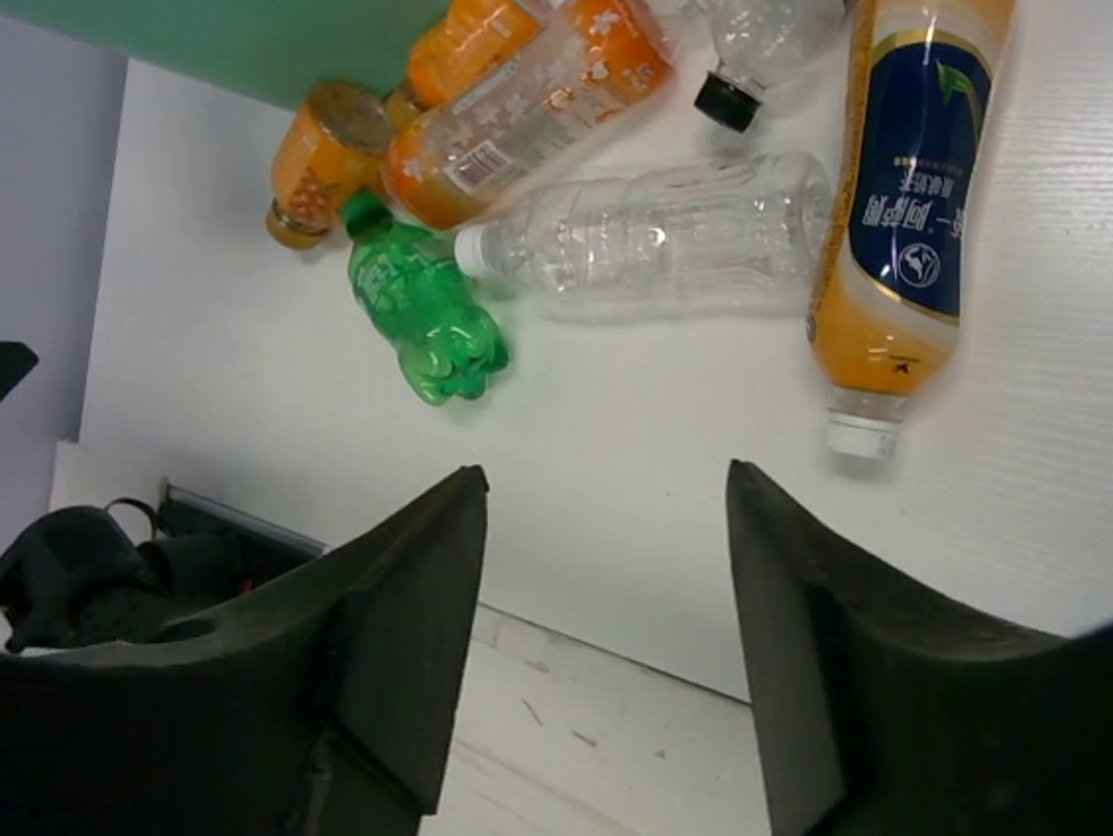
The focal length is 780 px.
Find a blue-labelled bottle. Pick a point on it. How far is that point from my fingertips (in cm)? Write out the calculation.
Where the fingertips would meet: pixel (605, 480), depth: about 14.9 cm
Blue-labelled bottle: pixel (909, 179), depth: about 30.7 cm
Forward = object depth - fingertip depth = 30.7 - 14.9 = 15.8 cm
Right of the fingertips: about 11.5 cm
Down from the fingertips: about -9.8 cm
Distance = sqrt(forward^2 + right^2 + down^2) = sqrt(15.8^2 + 11.5^2 + (-9.8)^2) = 21.9 cm
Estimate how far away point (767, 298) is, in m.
0.395
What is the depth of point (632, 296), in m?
0.432
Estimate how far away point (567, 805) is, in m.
0.443
